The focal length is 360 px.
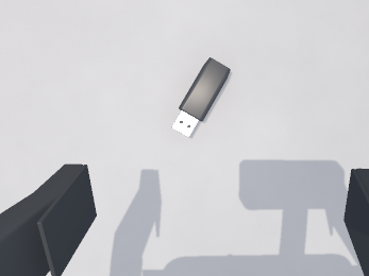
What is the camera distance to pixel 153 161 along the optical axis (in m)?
0.22

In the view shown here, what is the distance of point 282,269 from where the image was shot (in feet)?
0.73

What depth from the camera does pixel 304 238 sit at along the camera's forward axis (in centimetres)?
22.4

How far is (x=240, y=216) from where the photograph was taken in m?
0.22

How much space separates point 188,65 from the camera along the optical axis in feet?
0.73

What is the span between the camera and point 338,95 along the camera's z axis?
0.732ft

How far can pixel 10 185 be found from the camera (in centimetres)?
22.2

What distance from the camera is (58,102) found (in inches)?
8.71

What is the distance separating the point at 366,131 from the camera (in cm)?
22.4
